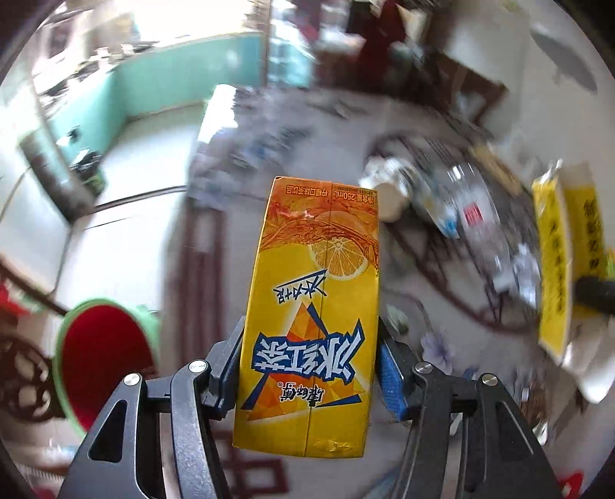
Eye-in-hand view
### Is point <403, 337> nearer the camera than the orange-yellow drink carton @ <313, 311> is? True or false?
false

